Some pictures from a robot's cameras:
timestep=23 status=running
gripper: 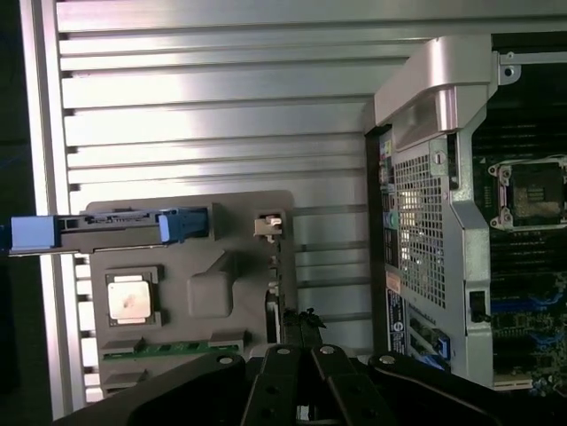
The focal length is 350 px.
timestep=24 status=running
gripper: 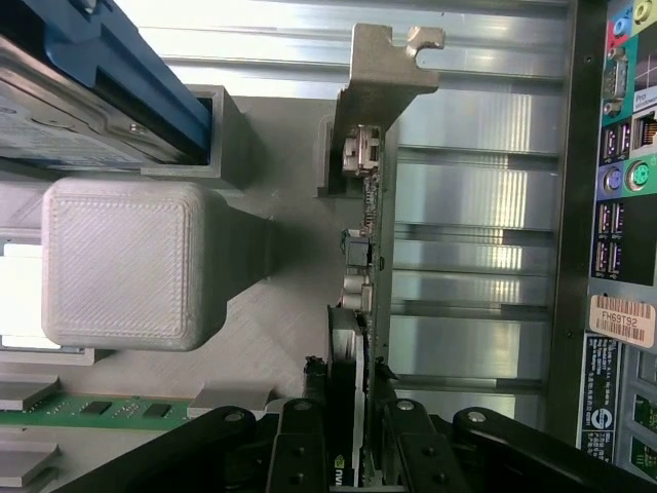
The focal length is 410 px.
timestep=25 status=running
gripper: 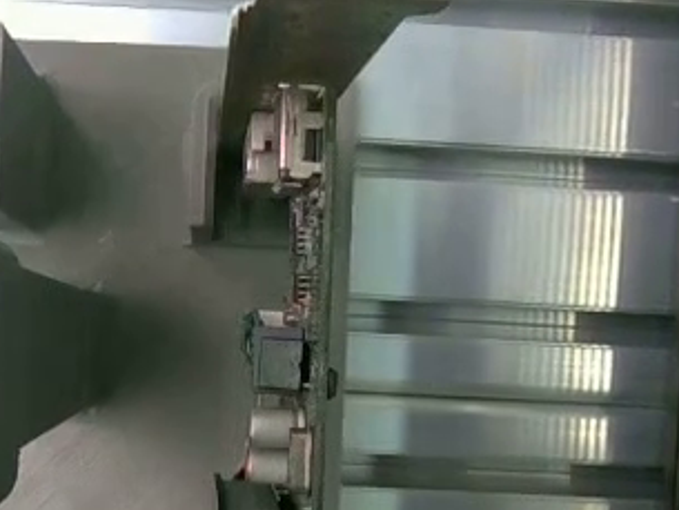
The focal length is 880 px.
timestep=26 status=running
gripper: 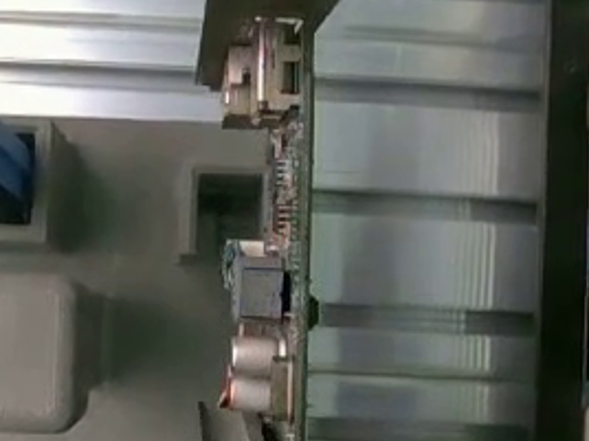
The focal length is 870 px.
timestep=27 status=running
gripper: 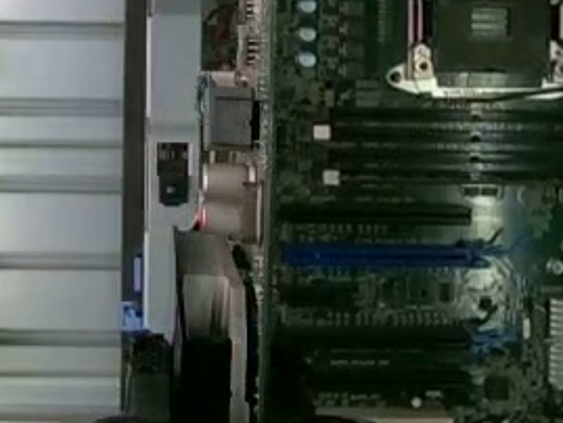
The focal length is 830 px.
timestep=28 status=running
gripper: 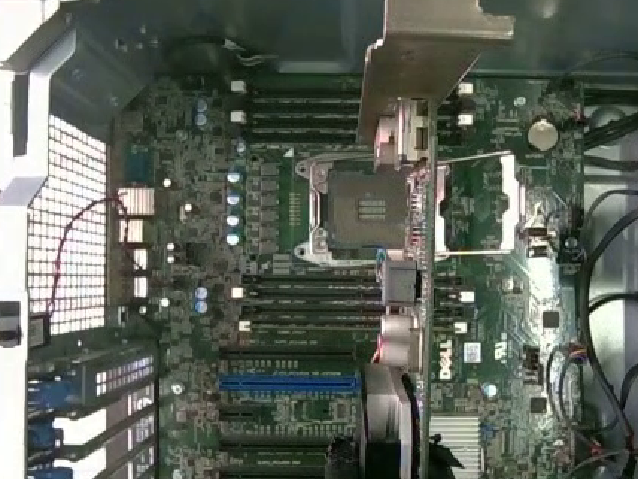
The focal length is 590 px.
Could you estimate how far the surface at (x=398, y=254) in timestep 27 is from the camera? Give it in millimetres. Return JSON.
{"estimate_mm": 419}
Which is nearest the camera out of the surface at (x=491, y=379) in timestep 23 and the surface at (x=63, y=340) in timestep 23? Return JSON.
{"estimate": "surface at (x=491, y=379) in timestep 23"}
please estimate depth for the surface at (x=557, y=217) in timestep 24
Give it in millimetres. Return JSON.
{"estimate_mm": 198}
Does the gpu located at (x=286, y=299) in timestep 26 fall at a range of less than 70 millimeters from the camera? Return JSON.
{"estimate": false}
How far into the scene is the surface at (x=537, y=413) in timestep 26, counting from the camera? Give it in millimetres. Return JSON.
{"estimate_mm": 290}
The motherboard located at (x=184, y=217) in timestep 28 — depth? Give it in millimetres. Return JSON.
{"estimate_mm": 400}
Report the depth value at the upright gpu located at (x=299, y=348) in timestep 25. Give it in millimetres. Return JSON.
{"estimate_mm": 139}
